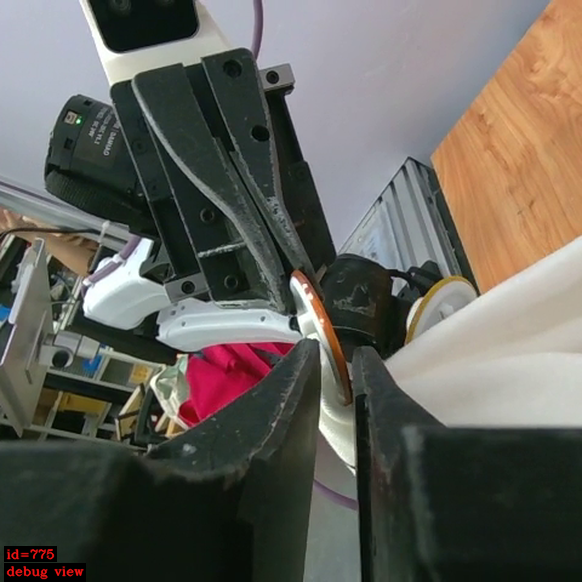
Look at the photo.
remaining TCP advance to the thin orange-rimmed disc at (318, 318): 0.5 in
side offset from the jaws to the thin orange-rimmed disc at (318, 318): left 0.2 in
